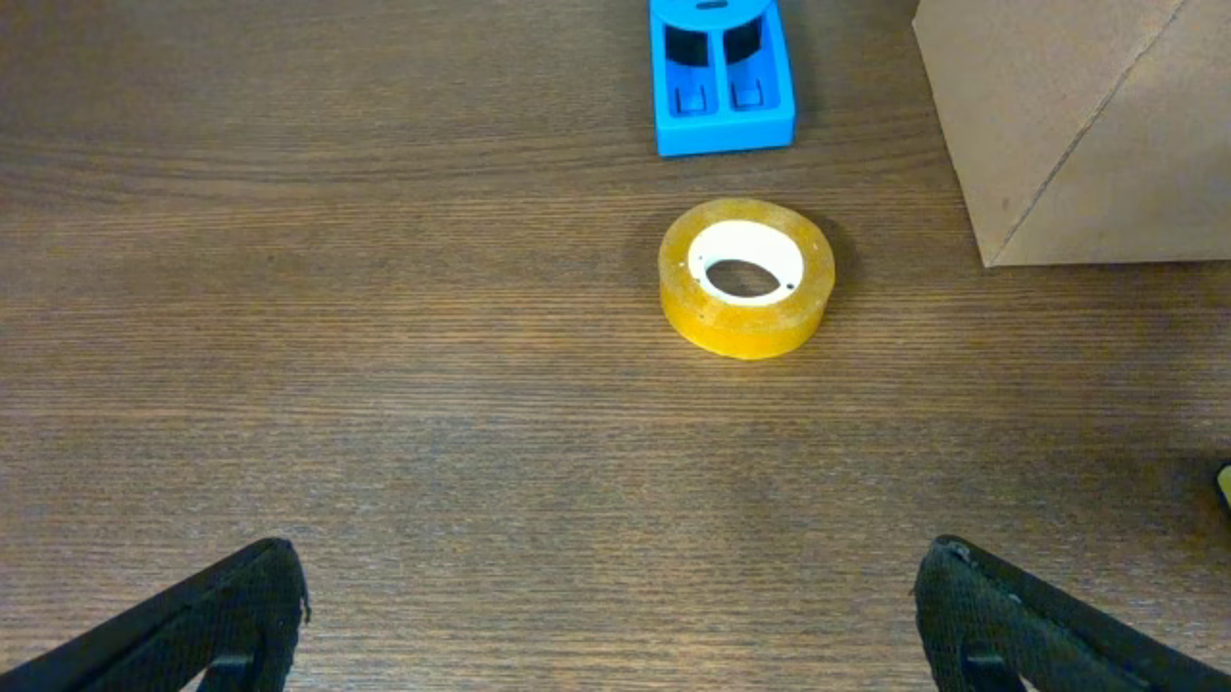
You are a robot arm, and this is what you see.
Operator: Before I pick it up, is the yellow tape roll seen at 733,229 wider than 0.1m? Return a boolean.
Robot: False
